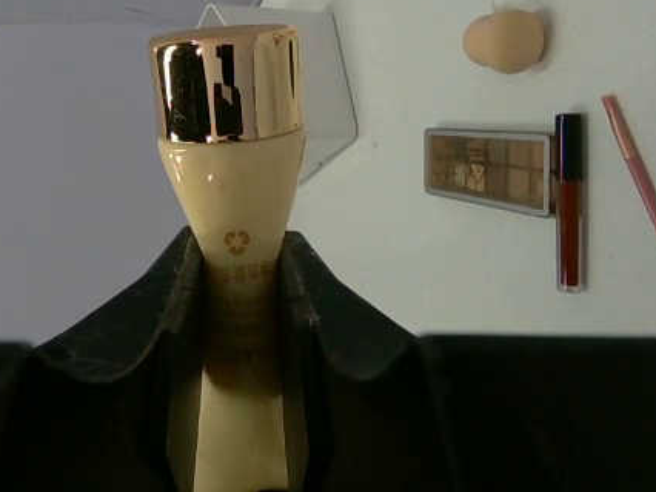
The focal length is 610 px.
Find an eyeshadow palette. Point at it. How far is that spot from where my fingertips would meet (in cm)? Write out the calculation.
Where the fingertips would meet: at (242, 243), depth ≈ 14.9 cm
Eyeshadow palette: at (496, 168), depth ≈ 40.6 cm
Forward = object depth - fingertip depth = 40.6 - 14.9 = 25.7 cm
Right of the fingertips ≈ 17.1 cm
Down from the fingertips ≈ -1.4 cm
Straight-line distance = √(forward² + right² + down²) = √(25.7² + 17.1² + (-1.4)²) = 30.9 cm
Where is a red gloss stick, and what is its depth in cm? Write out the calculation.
Pixel: (567, 122)
Opposite edges: (569, 114), (569, 292)
Size in pixels = 292 - 114 = 178 px
Real size ≈ 10.3 cm
Distance from the camera = focal length × real size / size in pixels = 610 × 10.3 / 178 = 35.3 cm
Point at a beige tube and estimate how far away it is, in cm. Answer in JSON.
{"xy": [233, 138], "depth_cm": 11.9}
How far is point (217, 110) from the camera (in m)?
0.119
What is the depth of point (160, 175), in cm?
83.7
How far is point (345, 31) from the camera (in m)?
0.613
